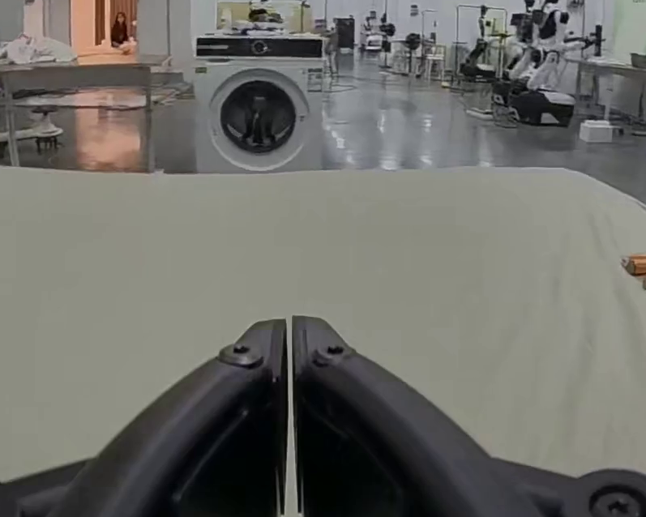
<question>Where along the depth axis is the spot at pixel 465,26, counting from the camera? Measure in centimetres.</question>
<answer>712</answer>
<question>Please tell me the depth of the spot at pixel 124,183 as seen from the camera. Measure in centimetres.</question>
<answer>88</answer>
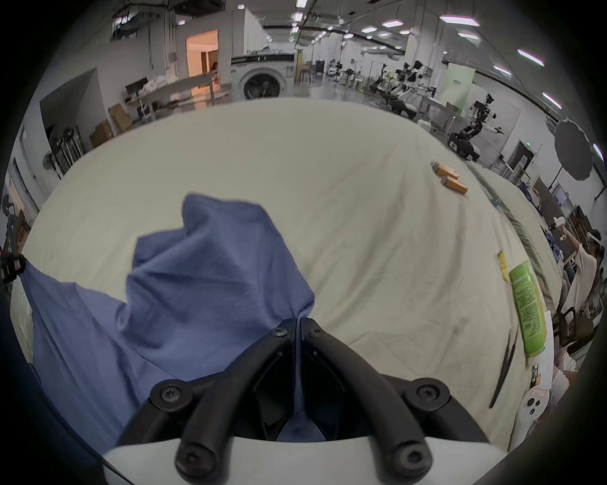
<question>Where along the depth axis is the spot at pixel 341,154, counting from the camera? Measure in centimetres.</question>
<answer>29</answer>
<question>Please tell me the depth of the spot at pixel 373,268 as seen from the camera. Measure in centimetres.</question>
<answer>17</answer>
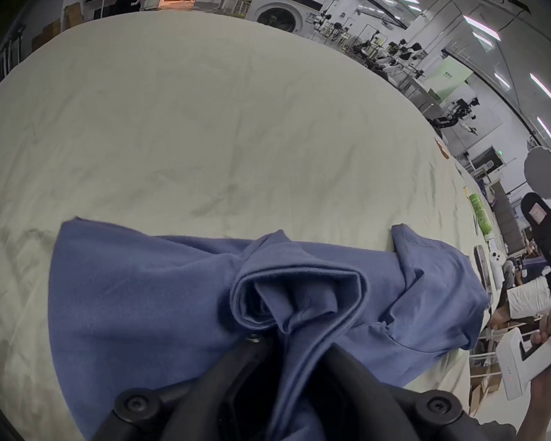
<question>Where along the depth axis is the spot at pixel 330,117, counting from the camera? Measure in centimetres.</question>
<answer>27</answer>
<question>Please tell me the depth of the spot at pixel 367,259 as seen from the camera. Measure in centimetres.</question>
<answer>12</answer>
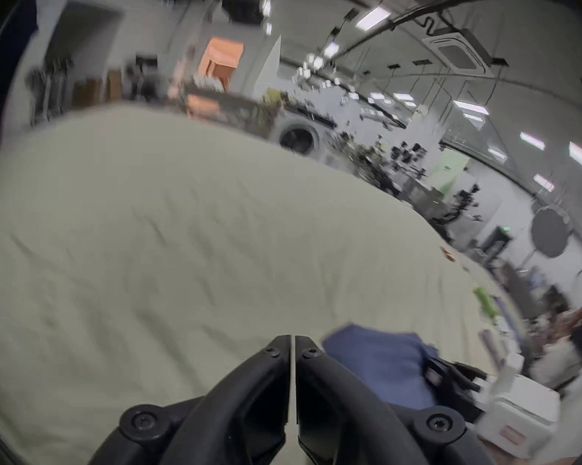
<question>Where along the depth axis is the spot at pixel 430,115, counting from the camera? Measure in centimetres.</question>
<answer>546</answer>
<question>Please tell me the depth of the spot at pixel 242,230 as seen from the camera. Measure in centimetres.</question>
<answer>32</answer>
